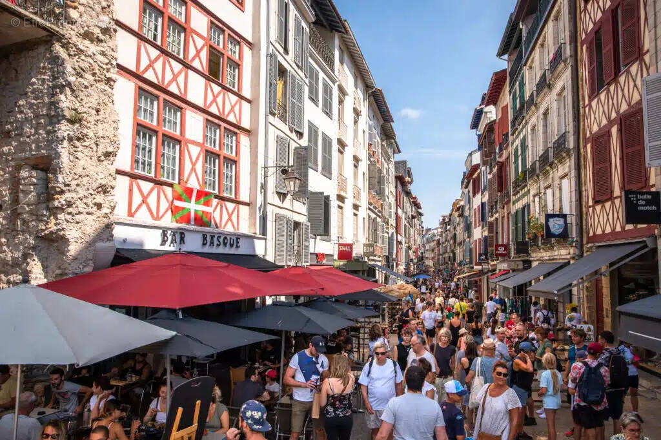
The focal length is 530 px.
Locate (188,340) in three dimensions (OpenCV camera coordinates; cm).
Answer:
(-168, 143, 631)

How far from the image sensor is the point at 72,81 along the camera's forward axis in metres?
9.07

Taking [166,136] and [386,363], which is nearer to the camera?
[386,363]

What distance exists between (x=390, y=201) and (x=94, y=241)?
39.6 meters

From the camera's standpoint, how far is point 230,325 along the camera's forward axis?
31.3ft

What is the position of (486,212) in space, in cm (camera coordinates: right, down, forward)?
(1148, -52, 3925)

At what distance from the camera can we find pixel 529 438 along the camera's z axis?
7.67 metres

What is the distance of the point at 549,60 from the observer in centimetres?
1959

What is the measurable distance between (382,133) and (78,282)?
38.2 m

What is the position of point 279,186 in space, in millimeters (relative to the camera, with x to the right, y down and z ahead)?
(-1602, -1061, 16844)

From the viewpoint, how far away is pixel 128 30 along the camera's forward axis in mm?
10711

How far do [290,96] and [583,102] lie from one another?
918 cm

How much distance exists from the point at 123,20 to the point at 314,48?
38.5 feet

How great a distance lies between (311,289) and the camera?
1061 centimetres

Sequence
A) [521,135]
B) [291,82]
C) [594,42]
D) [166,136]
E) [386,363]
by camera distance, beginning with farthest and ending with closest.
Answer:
[521,135], [291,82], [594,42], [166,136], [386,363]

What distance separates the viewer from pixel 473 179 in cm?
4856

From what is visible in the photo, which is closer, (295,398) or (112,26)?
(295,398)

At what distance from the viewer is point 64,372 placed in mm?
8547

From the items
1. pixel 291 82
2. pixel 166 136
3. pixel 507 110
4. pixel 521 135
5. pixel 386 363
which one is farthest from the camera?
pixel 507 110

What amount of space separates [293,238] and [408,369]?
1374 centimetres

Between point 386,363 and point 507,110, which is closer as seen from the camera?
point 386,363

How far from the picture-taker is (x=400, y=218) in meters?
58.1

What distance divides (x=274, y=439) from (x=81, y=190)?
531 centimetres
